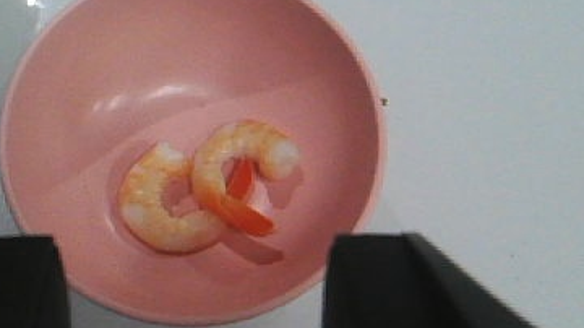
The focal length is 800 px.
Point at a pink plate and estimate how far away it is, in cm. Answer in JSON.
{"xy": [176, 51], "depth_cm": 33.3}
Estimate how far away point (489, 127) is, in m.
0.34
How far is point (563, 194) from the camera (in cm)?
32.7
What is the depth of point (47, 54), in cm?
30.0
